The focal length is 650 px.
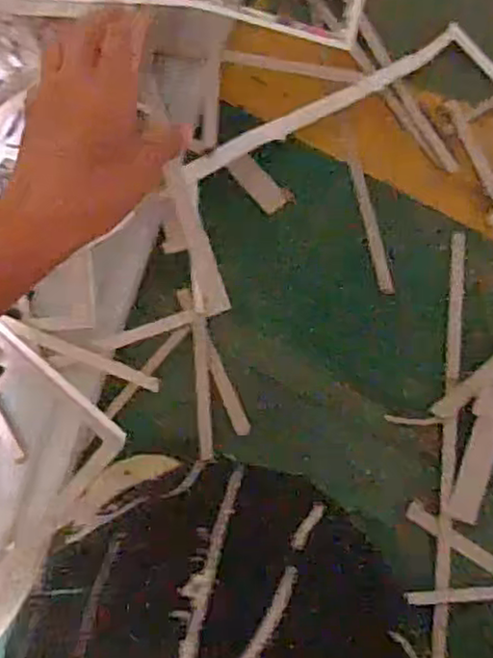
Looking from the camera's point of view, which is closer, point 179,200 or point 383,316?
point 179,200

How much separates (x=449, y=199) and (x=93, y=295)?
30.9 centimetres

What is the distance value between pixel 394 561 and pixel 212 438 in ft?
0.579

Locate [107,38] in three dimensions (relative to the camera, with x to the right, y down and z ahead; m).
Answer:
(-0.075, -0.157, 0.345)

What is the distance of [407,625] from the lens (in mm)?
528

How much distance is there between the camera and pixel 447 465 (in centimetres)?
54.3

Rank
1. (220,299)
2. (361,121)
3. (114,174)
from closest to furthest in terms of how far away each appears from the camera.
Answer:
(114,174), (220,299), (361,121)

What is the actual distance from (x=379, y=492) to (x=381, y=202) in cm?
24.4

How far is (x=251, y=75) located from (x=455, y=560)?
0.434m

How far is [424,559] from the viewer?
21.14 inches

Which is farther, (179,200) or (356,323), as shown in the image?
(356,323)

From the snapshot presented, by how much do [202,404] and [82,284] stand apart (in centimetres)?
13.8

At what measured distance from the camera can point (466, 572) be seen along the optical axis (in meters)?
0.536

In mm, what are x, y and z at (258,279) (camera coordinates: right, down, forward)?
(11, -43, 560)

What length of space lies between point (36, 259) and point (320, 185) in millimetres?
306

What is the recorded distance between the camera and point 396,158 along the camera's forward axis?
55.5 centimetres

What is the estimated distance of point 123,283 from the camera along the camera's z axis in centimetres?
53.3

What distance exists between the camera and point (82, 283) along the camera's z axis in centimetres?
51.6

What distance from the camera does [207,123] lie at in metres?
0.511

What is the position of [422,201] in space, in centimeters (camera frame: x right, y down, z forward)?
(15.3, -11.1, 55.5)

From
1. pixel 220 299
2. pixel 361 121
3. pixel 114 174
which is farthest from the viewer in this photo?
pixel 361 121

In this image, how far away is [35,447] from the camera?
1.739ft
